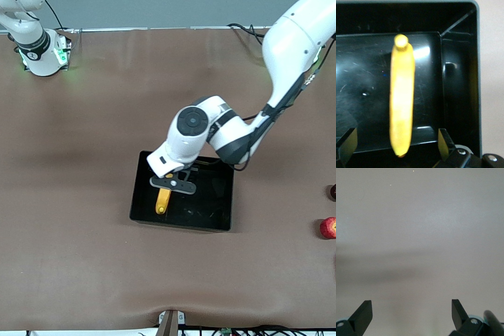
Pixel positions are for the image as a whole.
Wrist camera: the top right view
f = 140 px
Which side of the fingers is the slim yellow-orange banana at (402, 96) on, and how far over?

Right by 5 mm.

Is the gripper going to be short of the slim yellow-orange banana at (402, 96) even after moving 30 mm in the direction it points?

Yes.

